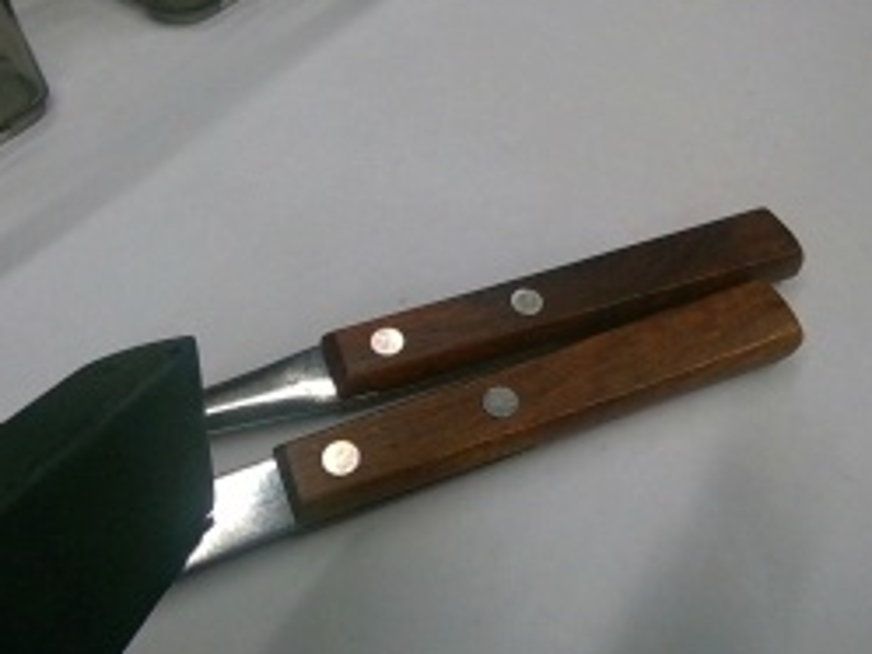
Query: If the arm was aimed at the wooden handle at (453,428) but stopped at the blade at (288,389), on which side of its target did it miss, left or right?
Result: left
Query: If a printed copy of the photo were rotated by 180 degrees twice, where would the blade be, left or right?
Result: left
